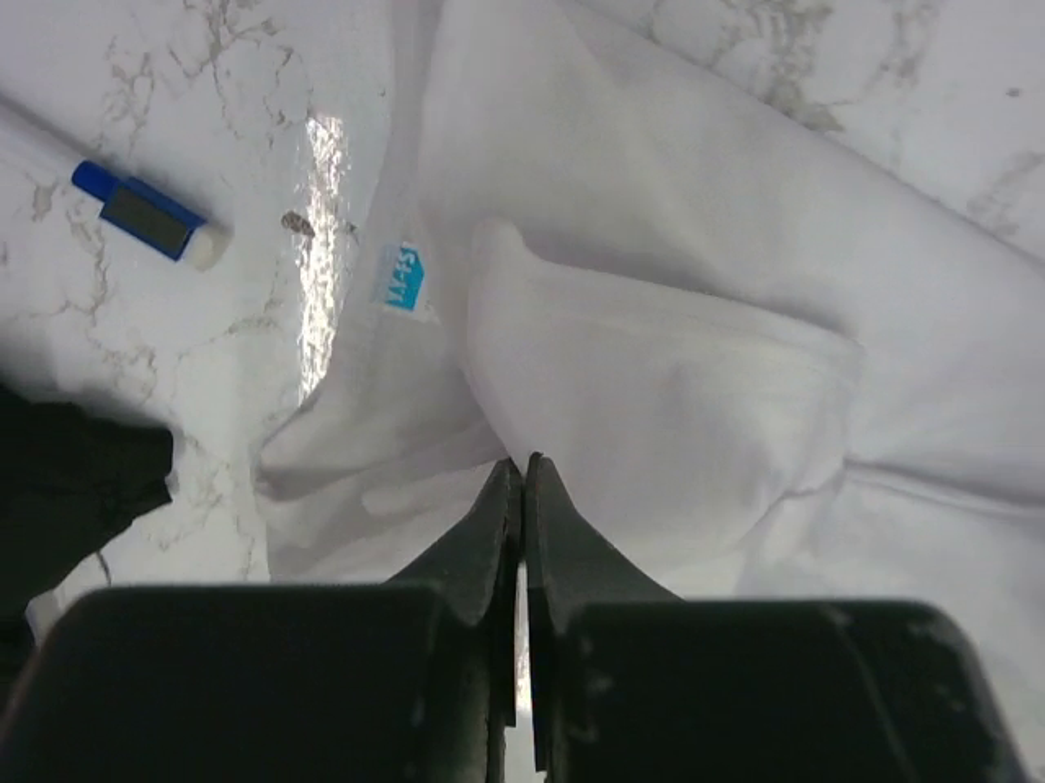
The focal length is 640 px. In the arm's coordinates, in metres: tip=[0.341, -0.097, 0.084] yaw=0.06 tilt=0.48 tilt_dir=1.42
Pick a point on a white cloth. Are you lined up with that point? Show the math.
White cloth: pixel (665, 268)
Where the gripper would land: (504, 369)
Error right in the picture ≈ 0.055 m
Error up in the picture ≈ 0.030 m
Picture right, in the arm's axes = (cos(yaw), sin(yaw)) = (cos(0.06), sin(0.06)) = (0.998, 0.060)
Picture up, in the arm's axes = (-sin(yaw), cos(yaw)) = (-0.060, 0.998)
Move = error right · picture right + error up · picture up = 0.055 · (0.998, 0.060) + 0.030 · (-0.060, 0.998) = (0.053, 0.033) m
New position = tip + move = (0.341, -0.097) + (0.053, 0.033) = (0.394, -0.064) m
Length of the move = √(0.053² + 0.033²) = 0.062 m
Lined up (within 0.02 m)? 0.062 ≥ 0.02, so no
